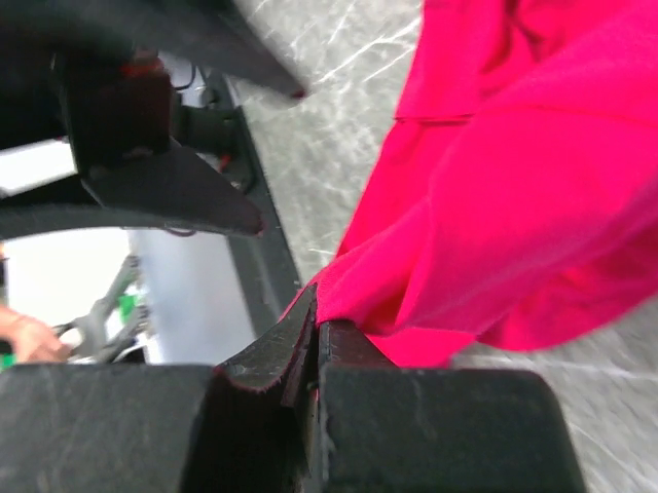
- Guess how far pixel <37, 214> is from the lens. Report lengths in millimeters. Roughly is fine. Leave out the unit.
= 175
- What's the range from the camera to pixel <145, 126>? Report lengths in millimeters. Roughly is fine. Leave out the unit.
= 206
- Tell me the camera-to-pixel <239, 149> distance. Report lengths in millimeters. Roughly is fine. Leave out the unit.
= 548
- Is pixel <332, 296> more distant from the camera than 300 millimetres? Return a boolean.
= false
